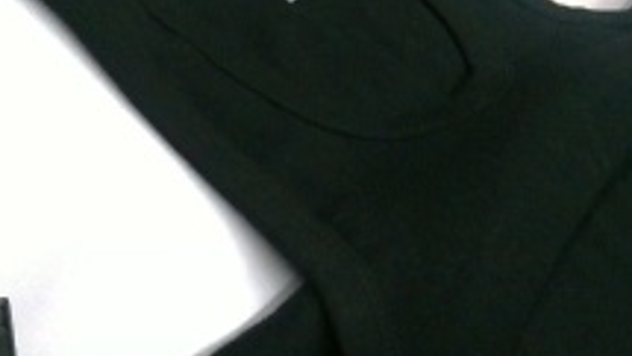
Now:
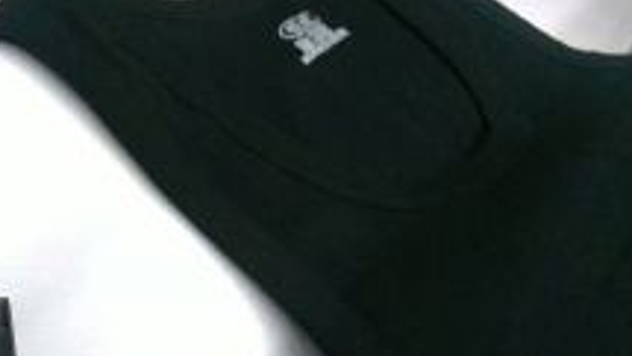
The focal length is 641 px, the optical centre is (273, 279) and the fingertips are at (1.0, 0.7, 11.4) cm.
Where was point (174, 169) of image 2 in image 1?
[151, 88]
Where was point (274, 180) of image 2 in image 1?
[252, 105]
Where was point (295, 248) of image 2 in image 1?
[270, 168]
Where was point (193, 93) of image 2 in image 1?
[174, 19]
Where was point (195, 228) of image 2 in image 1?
[169, 144]
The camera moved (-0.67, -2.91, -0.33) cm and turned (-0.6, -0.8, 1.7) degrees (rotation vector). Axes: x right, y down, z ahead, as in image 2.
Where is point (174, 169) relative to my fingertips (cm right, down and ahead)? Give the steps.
Match in image 1: (151, 88)
Lens distortion: small
Without the rotation = (151, 88) rotated by (0.6, 0.8, -1.7) degrees = (154, 85)
Parallax in y = 85 - 169 = -84 px
Pixels from centre = 85 - 279 = -194 px
Depth = (focal length * move down - pixels from centre * move ahead) / parallax = (641 * (-2.91) - (-194) * (-0.33)) / (-84) = (-1865.31 - 64.02) / (-84) = -1929.33 / (-84) = 23.0 cm
Right of the camera = (x - centre x) * depth / focal length = (174 - 273) * 23.0 / 641 = -3.6 cm
Down from the camera = (y - centre y) * depth / focal length = (169 - 279) * 23.0 / 641 = -3.9 cm
Offset = (right, down, depth) - fingertips = (-3.6, -3.9, 23.0) - (1.0, 0.7, 11.4) = (-4.6, -4.6, 11.6) cm
Between the fingers? no
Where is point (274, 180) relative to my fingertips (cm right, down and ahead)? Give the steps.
Match in image 1: (252, 105)
Lens distortion: small
Without the rotation = (252, 105) rotated by (0.6, 0.8, -1.7) degrees = (256, 98)
Parallax in y = 98 - 180 = -82 px
Pixels from centre = 98 - 279 = -181 px
Depth = (focal length * move down - pixels from centre * move ahead) / parallax = (641 * (-2.91) - (-181) * (-0.33)) / (-82) = (-1865.31 - 59.73) / (-82) = -1925.04 / (-82) = 23.5 cm
Right of the camera = (x - centre x) * depth / focal length = (274 - 273) * 23.5 / 641 = 0.0 cm
Down from the camera = (y - centre y) * depth / focal length = (180 - 279) * 23.5 / 641 = -3.6 cm
Offset = (right, down, depth) - fingertips = (0.0, -3.6, 23.5) - (1.0, 0.7, 11.4) = (-1.0, -4.3, 12.1) cm
Between the fingers? no
